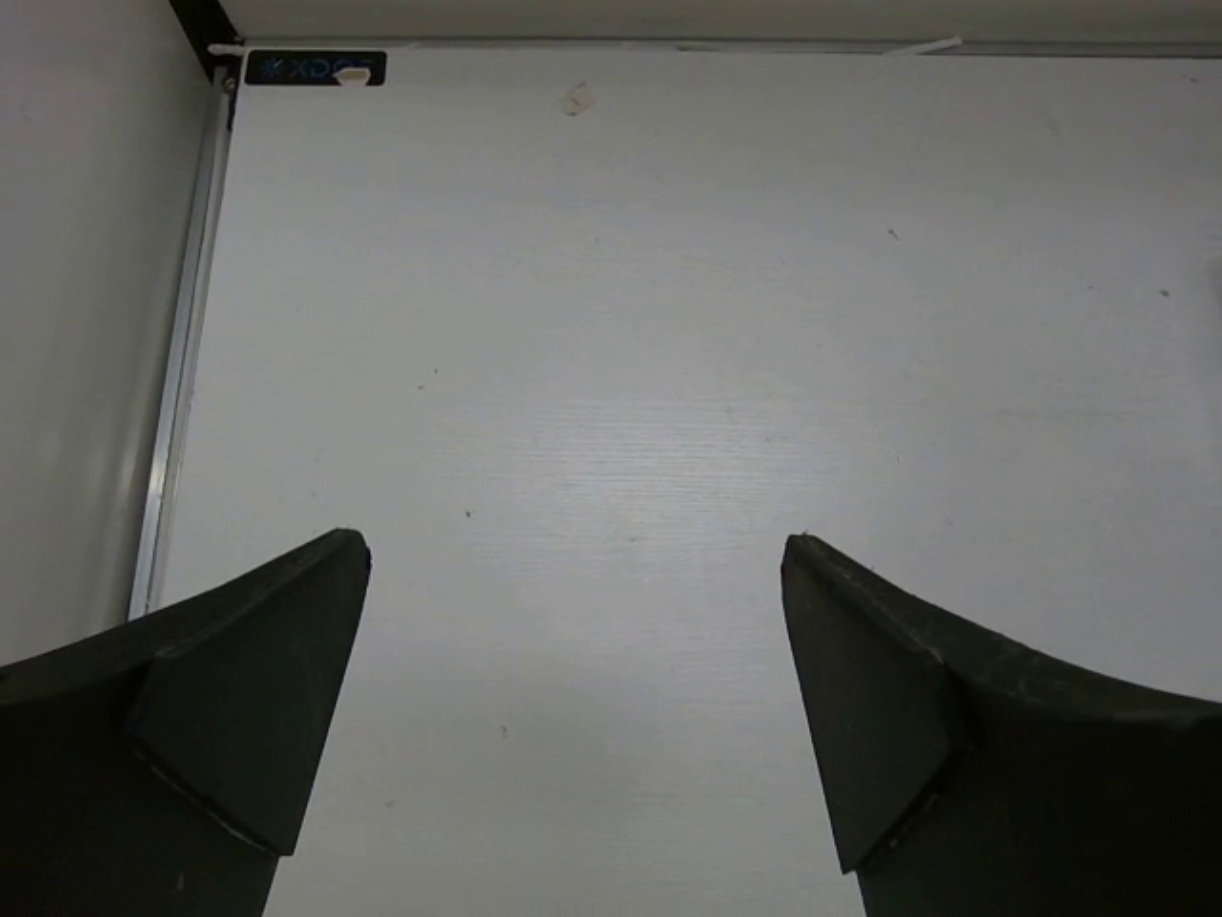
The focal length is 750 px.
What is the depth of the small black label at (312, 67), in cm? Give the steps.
Physical size ≈ 11.0 cm
Opposite edges: (247, 67), (384, 67)
Size in pixels = 384 - 247 = 137 px
Distance from the camera = focal length · physical size / size in pixels = 750 · 11.0 / 137 = 60.2 cm
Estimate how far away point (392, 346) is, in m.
0.526
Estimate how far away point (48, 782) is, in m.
0.067
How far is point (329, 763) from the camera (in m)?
0.451
